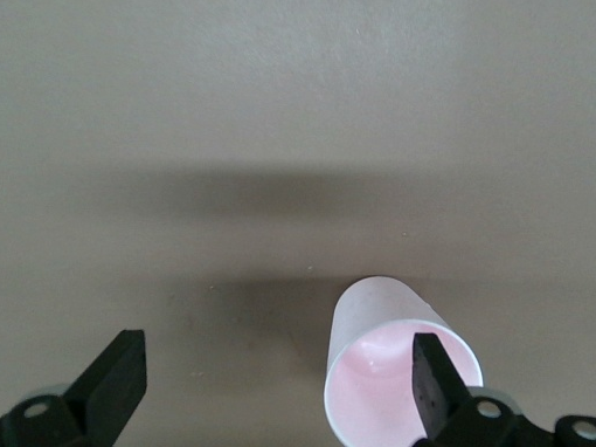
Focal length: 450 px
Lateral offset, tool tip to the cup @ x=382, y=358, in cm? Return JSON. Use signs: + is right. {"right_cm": 5.7}
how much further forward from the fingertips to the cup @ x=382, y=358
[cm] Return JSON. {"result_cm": 12.0}
